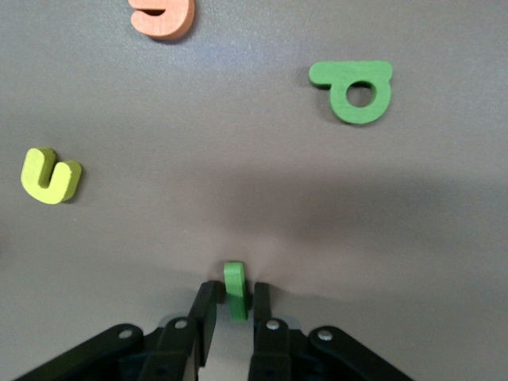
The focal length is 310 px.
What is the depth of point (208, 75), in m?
0.135
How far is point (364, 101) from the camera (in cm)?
13.1
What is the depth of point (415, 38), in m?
0.123
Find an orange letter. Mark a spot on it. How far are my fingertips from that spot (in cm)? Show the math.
Where the fingertips would meet: at (235, 303), depth ~ 16.4 cm
Orange letter: at (159, 19), depth ~ 12.4 cm
Ahead = object depth - fingertip depth = 12.4 - 16.4 = -4.0 cm
Right of the fingertips ~ -2.8 cm
Down from the fingertips ~ -13.0 cm
Distance = sqrt(ahead**2 + right**2 + down**2) = sqrt((-4.0)**2 + (-2.8)**2 + (-13.0)**2) = 13.9 cm
